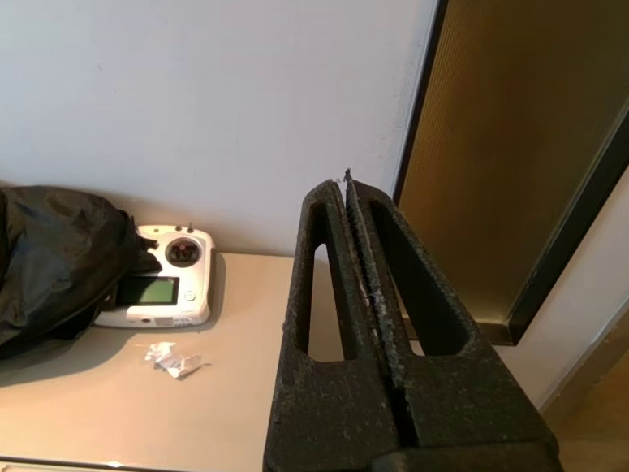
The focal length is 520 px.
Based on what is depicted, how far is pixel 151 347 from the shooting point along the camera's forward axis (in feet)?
2.46

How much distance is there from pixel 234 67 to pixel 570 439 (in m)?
1.64

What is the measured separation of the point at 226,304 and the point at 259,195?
6.92 inches

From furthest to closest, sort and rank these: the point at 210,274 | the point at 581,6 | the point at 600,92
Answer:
1. the point at 210,274
2. the point at 600,92
3. the point at 581,6

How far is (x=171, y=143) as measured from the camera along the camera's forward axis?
0.73m

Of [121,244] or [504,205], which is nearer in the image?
[121,244]

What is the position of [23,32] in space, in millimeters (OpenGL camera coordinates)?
(-353, 246, -600)

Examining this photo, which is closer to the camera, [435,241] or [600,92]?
[600,92]

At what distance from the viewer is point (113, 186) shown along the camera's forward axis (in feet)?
2.60

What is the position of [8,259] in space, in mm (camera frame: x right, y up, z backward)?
(-439, -34, -719)

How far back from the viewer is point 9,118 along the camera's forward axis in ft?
2.28

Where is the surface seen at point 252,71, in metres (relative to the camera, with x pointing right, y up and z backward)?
(-0.079, 0.204, -0.643)

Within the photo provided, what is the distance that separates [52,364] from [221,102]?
0.43 metres

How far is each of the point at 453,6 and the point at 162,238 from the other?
0.53m

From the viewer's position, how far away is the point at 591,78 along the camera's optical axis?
0.68 m

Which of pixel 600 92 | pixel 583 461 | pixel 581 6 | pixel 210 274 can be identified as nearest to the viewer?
pixel 581 6

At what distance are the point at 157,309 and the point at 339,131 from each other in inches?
14.24

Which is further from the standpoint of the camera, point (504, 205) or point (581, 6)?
point (504, 205)

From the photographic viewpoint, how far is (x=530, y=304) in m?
1.05

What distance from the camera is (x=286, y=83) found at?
0.66 metres

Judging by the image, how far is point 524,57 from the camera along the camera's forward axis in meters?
0.65

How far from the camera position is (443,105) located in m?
0.70

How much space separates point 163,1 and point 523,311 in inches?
34.55
